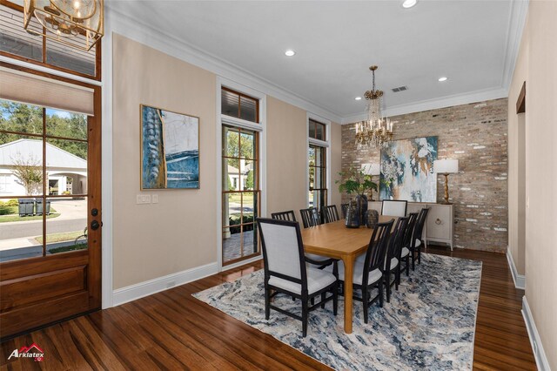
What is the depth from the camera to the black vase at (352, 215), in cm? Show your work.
Edges: (352, 200), (352, 228)
Physical span across the view ~ 36.9 cm
Span in pixels = 228 - 200 = 28 px
Focal length ~ 270 px
Depth = focal length * physical span / span in pixels = 270 * 36.9 / 28 = 355.8 cm
